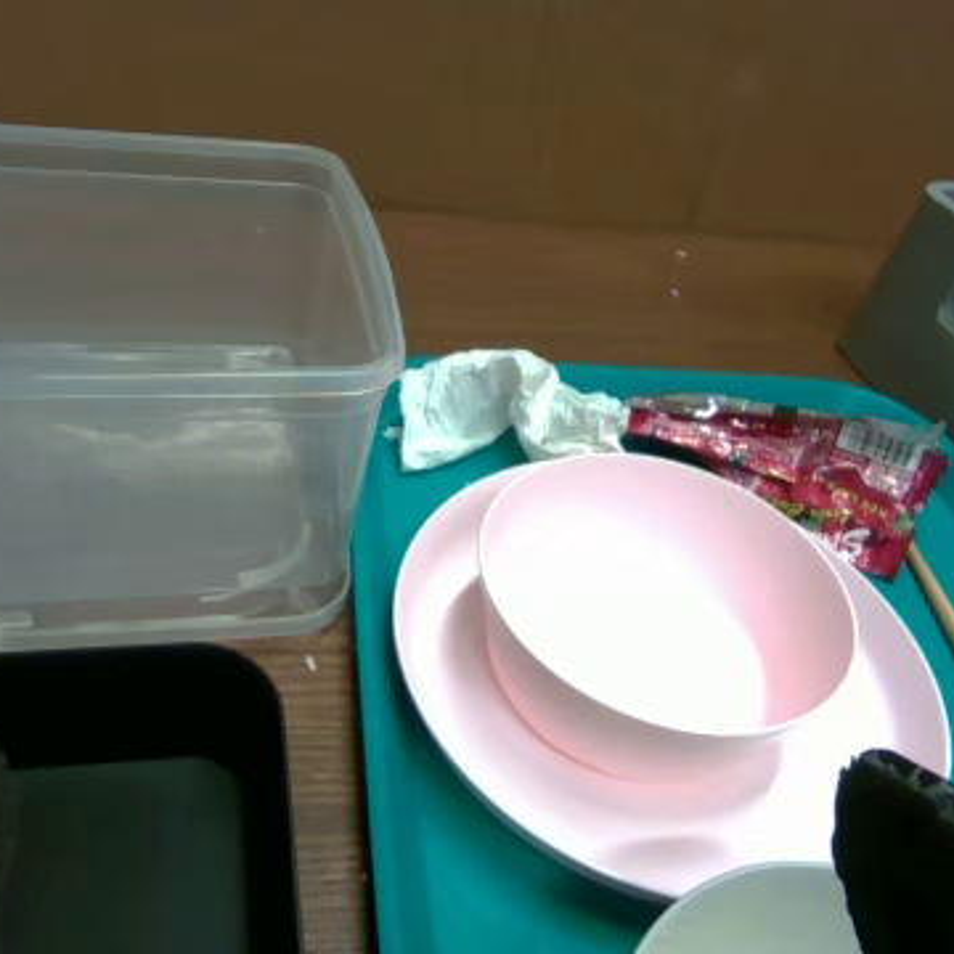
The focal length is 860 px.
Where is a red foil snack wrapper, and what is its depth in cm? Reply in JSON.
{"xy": [846, 473], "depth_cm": 36.2}
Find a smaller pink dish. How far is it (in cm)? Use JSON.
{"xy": [671, 618], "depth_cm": 31.6}
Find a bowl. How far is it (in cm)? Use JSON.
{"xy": [764, 910], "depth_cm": 20.2}
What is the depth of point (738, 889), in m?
0.20
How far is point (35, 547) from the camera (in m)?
0.25
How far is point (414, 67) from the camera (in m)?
0.53
